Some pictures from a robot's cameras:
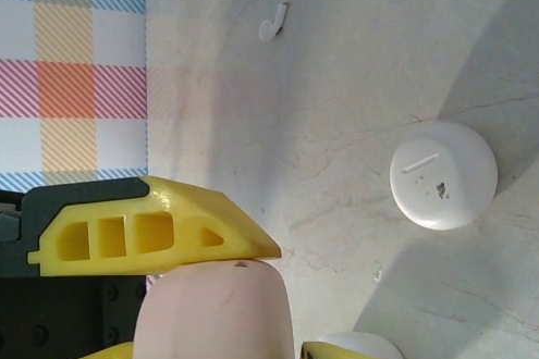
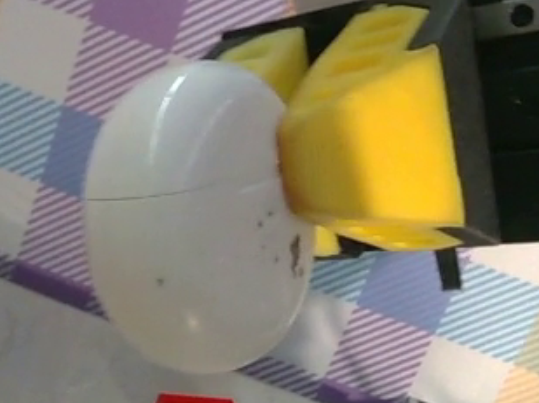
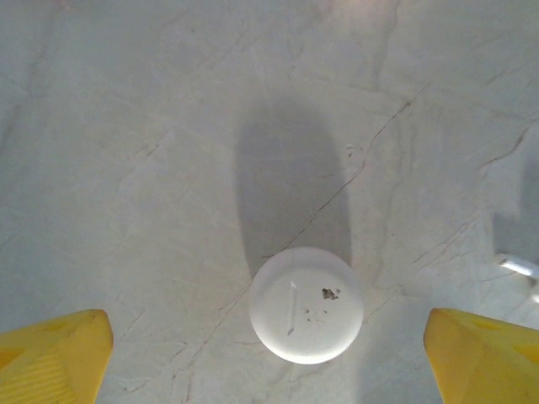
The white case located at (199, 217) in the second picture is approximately 3.2 centimetres in width.
